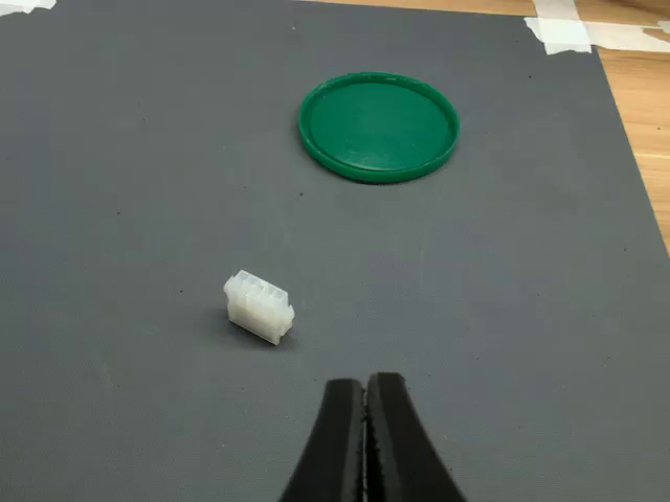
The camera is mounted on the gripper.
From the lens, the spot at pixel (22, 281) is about 27.3 cm away.
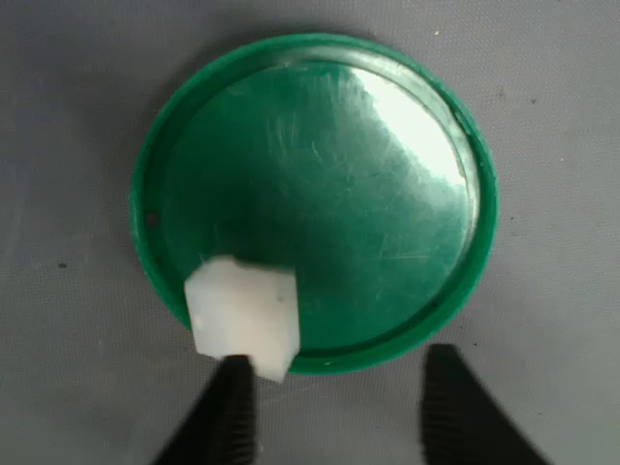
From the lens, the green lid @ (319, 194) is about 14.3 cm away.
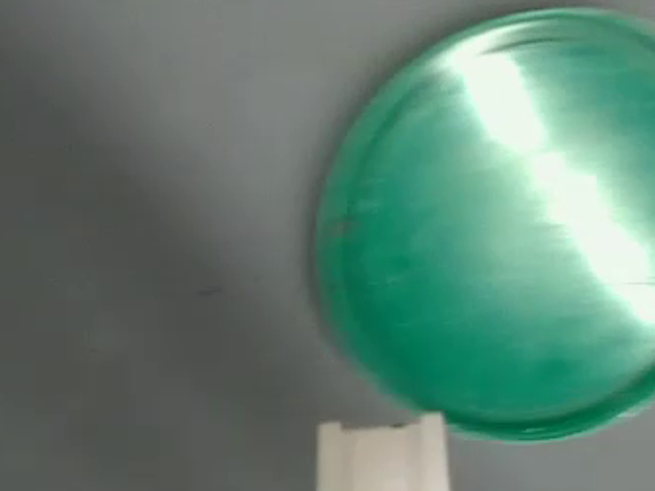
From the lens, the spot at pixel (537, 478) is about 25.4 cm away.
